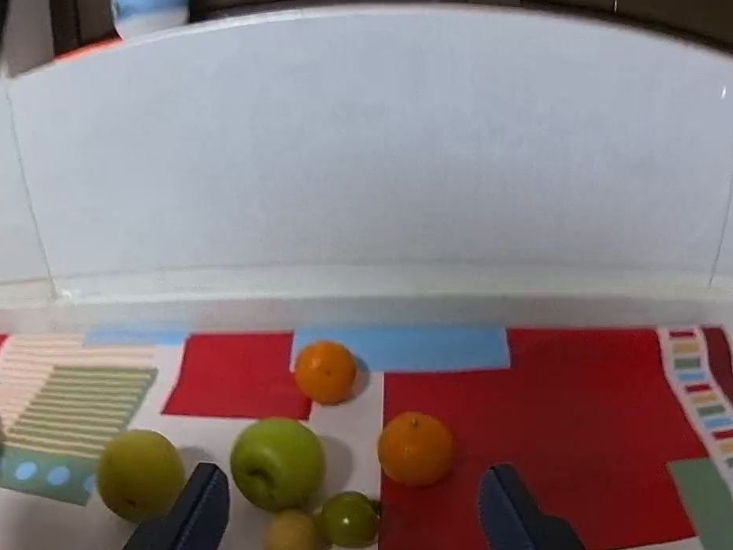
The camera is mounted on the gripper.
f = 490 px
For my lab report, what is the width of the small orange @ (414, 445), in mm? 41mm
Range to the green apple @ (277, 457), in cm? 22.6cm
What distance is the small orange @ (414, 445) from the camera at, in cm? 24.5cm
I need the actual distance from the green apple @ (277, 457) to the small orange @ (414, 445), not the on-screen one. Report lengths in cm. 7.0cm
